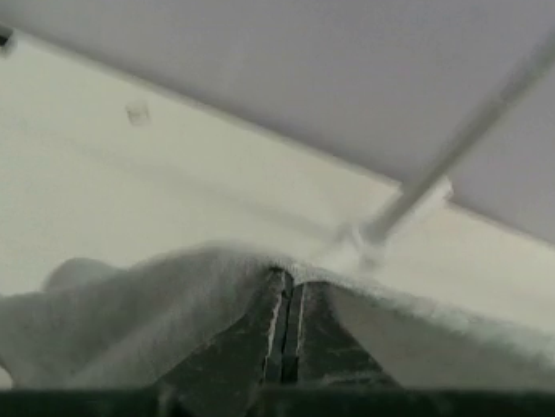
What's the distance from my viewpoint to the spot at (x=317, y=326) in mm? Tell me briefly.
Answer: 106 mm.
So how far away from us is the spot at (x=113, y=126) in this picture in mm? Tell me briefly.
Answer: Roughly 668 mm.
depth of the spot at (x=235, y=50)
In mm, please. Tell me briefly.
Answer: Estimated at 750 mm.
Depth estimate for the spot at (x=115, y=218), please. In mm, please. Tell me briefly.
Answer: 601 mm.
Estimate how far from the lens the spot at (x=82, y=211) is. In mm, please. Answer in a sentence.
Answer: The camera is 592 mm from the spot at (x=82, y=211).
